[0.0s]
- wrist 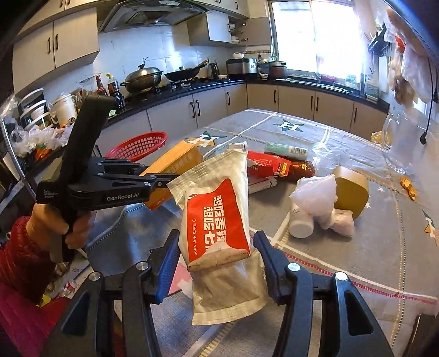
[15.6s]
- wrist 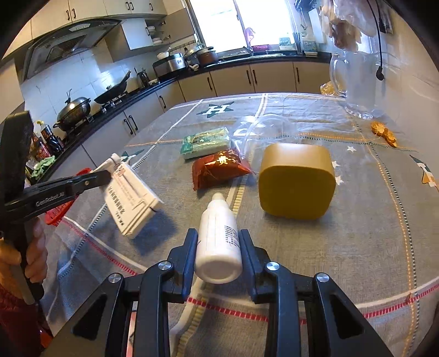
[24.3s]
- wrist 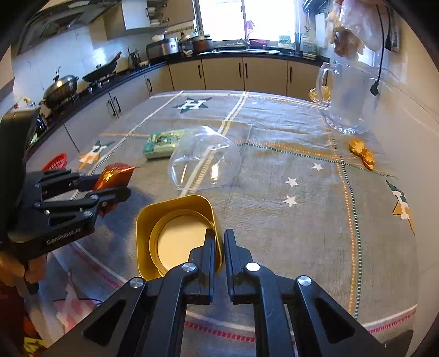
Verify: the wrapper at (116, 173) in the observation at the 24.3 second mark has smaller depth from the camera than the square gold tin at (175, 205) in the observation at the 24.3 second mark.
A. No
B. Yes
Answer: A
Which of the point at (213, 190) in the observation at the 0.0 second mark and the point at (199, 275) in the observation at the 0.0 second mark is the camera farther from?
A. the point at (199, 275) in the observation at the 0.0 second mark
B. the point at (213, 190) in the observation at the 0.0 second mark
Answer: B
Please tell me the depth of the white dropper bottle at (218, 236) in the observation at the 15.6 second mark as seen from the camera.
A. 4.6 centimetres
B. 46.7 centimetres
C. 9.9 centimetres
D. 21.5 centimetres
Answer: C
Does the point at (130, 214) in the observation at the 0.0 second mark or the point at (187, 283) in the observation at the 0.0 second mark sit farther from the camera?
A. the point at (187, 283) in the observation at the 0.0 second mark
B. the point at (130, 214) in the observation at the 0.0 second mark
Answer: B
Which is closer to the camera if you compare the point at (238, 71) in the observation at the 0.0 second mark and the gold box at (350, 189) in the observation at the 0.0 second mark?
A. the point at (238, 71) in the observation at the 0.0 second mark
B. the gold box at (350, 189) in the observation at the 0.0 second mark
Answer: B
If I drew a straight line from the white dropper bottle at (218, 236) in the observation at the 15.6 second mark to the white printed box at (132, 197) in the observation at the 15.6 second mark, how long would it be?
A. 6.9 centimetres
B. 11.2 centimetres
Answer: B
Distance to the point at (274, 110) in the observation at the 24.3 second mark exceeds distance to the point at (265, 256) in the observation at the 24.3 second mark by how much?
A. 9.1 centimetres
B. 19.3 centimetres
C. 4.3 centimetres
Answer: B
